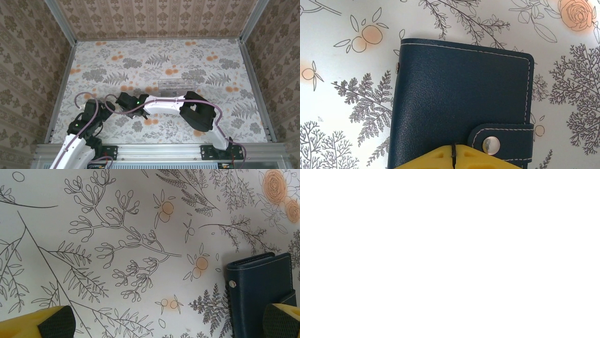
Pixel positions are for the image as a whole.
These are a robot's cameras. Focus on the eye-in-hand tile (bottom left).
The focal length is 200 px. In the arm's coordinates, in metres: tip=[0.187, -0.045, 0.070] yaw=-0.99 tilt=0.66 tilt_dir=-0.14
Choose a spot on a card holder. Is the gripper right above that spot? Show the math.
Card holder: at (259, 307)
Spot straight below the gripper: (130, 289)
Error right in the picture ≈ 0.113 m
Error up in the picture ≈ -0.024 m
Picture right, in the arm's axes = (cos(yaw), sin(yaw)) = (cos(-0.99), sin(-0.99)) = (0.549, -0.836)
Picture up, in the arm's axes = (-sin(yaw), cos(yaw)) = (0.836, 0.549)
Move = error right * picture right + error up * picture up = 0.113 * (0.549, -0.836) + (-0.024) * (0.836, 0.549) = (0.042, -0.108) m
Goal = tip + move = (0.187, -0.045) + (0.042, -0.108) = (0.229, -0.153) m
Distance to move = sqrt(0.042^2 + (-0.108)^2) = 0.116 m
Lined up (within 0.02 m)? 0.116 >= 0.02, so no
